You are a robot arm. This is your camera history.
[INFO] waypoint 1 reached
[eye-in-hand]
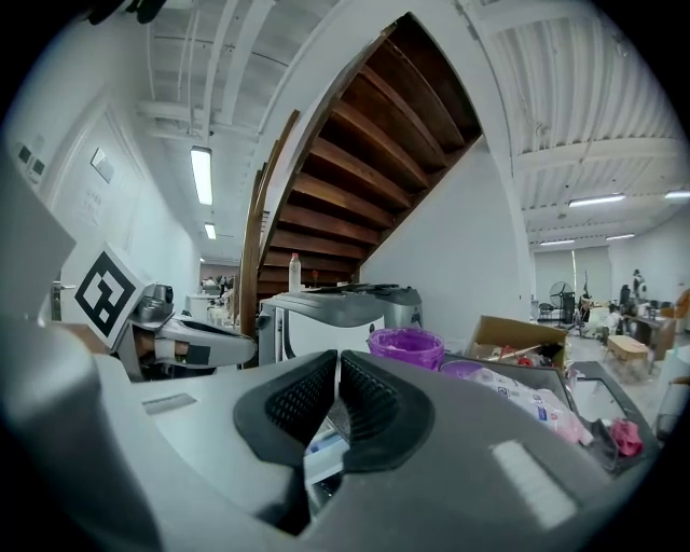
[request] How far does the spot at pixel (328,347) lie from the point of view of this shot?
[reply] 59.3 cm
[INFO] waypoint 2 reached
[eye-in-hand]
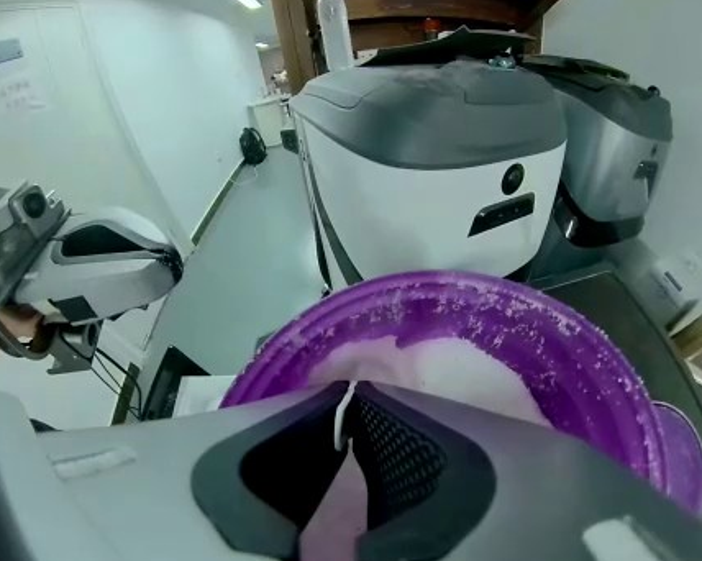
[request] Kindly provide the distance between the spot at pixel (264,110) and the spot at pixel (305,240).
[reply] 290.4 cm
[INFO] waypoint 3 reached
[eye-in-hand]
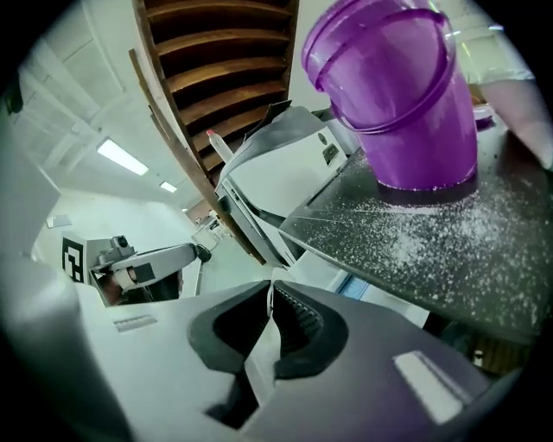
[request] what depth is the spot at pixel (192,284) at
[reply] 218.4 cm
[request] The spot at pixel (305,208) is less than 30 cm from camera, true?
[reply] Yes
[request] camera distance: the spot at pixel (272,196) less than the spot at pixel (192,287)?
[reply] Yes
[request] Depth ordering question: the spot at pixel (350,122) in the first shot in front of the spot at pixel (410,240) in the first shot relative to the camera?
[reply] Yes
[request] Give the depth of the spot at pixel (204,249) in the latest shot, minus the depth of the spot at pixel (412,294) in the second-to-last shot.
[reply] 324.0 cm
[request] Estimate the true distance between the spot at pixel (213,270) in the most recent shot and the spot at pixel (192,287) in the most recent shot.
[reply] 57.6 cm
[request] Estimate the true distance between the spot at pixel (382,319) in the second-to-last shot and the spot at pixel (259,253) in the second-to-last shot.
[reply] 193.9 cm
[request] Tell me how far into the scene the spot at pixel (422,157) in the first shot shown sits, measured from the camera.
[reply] 117.4 cm
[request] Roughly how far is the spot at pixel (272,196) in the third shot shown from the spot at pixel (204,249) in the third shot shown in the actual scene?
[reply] 364.7 cm
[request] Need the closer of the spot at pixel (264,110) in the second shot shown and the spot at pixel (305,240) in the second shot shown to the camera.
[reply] The spot at pixel (305,240) in the second shot shown
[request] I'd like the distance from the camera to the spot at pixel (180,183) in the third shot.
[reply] 372.4 cm
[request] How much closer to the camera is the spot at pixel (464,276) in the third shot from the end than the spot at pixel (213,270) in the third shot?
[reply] 139.4 cm
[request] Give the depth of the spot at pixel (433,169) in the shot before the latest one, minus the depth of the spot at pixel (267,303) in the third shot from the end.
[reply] -53.6 cm
